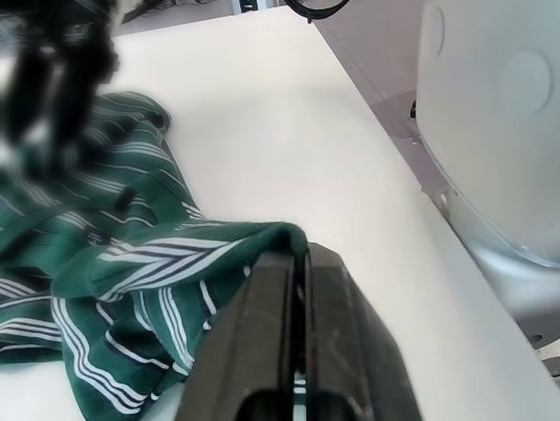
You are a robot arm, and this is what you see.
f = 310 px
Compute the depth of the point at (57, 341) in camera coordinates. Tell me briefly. That's 0.181 m.
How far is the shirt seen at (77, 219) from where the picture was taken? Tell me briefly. Around 0.229 m.
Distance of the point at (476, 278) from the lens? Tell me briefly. That's 0.183 m.
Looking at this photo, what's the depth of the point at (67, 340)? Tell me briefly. Roughly 0.156 m.
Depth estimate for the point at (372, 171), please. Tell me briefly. Around 0.261 m.
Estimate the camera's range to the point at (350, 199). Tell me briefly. Somewhere near 0.242 m.
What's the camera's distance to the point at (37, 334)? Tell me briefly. 0.182 m, roughly.
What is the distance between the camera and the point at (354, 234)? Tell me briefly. Somewhere near 0.218 m.
